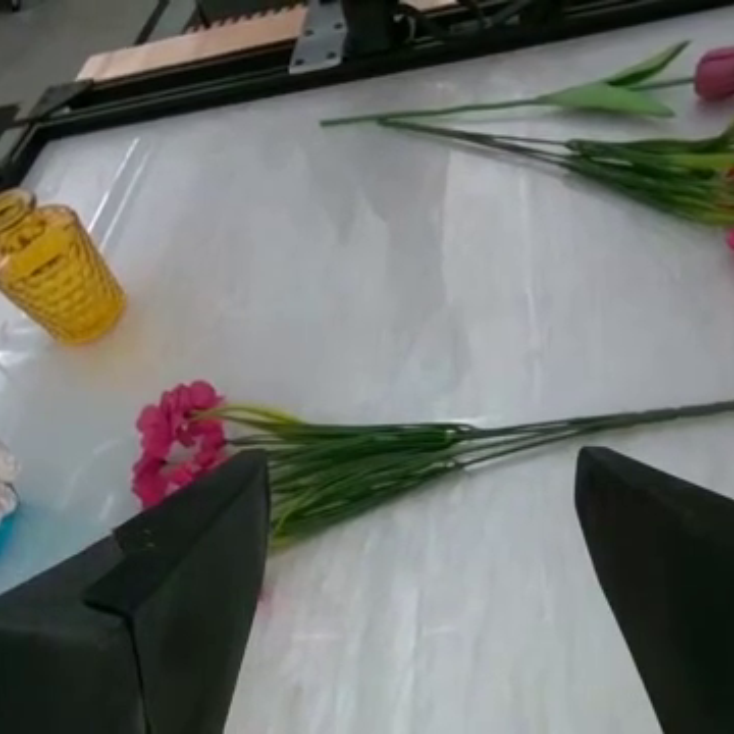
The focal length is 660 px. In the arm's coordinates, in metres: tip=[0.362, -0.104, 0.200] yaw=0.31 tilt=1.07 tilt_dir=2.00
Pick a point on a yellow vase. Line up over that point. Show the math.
Yellow vase: at (43, 266)
Going straight down, the gripper lands: below the picture
Gap right in the picture ≈ -0.256 m
Gap up in the picture ≈ 0.282 m
Picture right, in the arm's axes = (cos(yaw), sin(yaw)) = (cos(0.31), sin(0.31)) = (0.952, 0.305)
Picture up, in the arm's axes = (-sin(yaw), cos(yaw)) = (-0.305, 0.952)
Move = gap right × picture right + gap up × picture up = -0.256 × (0.952, 0.305) + 0.282 × (-0.305, 0.952) = (-0.330, 0.190) m
Goal = tip + move = (0.362, -0.104) + (-0.330, 0.190) = (0.032, 0.086) m
Length of the move = √((-0.330)² + 0.190²) = 0.381 m
Lined up before the move (within 0.02 m)? 0.381 ≥ 0.02, so no
